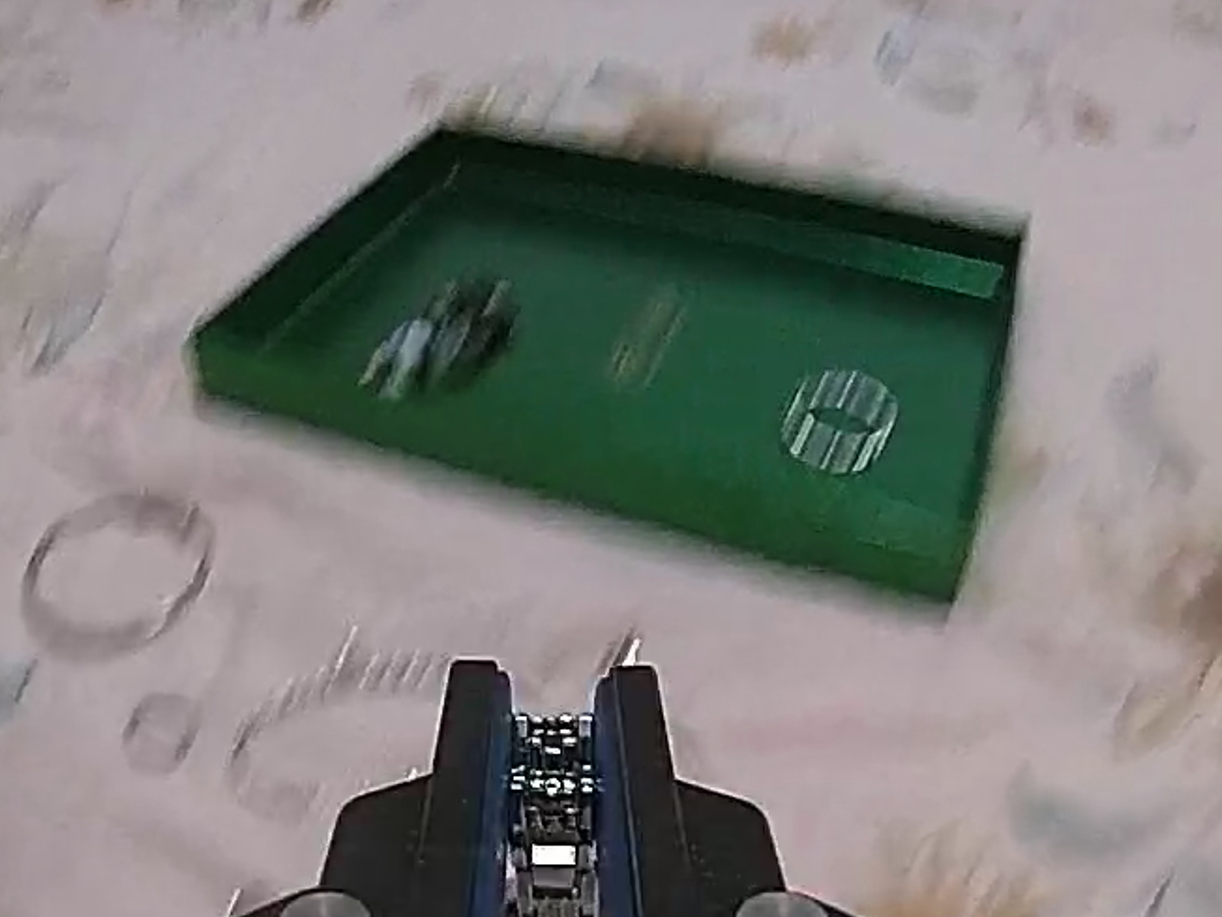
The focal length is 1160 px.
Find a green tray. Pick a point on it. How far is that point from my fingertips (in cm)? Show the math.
Where the fingertips would meet: pixel (559, 712), depth ~ 12.9 cm
Green tray: pixel (767, 372), depth ~ 46.2 cm
Forward = object depth - fingertip depth = 46.2 - 12.9 = 33.3 cm
Right of the fingertips ~ 8.6 cm
Down from the fingertips ~ -4.5 cm
Distance = sqrt(forward**2 + right**2 + down**2) = sqrt(33.3**2 + 8.6**2 + (-4.5)**2) = 34.7 cm
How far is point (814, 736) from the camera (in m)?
0.318
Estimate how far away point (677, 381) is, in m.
0.458
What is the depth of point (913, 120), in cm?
66.4
